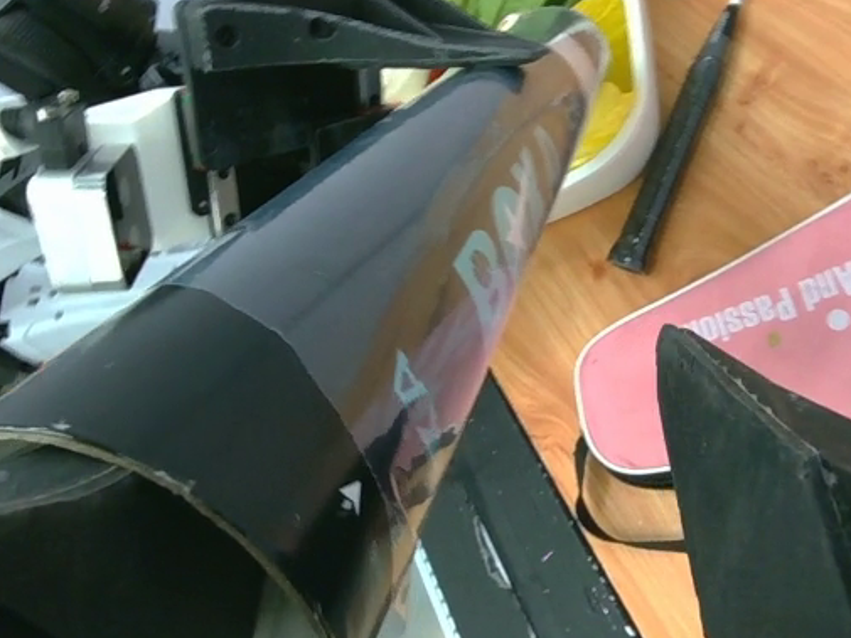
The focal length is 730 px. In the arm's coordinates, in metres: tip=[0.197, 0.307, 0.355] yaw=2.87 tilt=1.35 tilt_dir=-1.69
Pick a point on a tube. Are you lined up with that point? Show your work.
Tube: pixel (332, 292)
Spot straight below the gripper: (452, 340)
Offset right in the picture: about 0.005 m, after correcting for the viewing angle (in raw pixels, the point is left of the landing spot)
Offset up in the picture: about -0.004 m
Picture right, in the arm's axes = (cos(yaw), sin(yaw)) = (cos(2.87), sin(2.87)) = (-0.963, 0.268)
Picture up, in the arm's axes = (-sin(yaw), cos(yaw)) = (-0.268, -0.963)
Move = offset right * picture right + offset up * picture up = 0.005 * (-0.963, 0.268) + (-0.004) * (-0.268, -0.963) = (-0.004, 0.005) m
Target = tip + move = (0.197, 0.307) + (-0.004, 0.005) = (0.193, 0.312) m
Distance to move = sqrt((-0.004)^2 + 0.005^2) = 0.006 m
Lined up (within 0.02 m)? 0.006 < 0.02, so yes
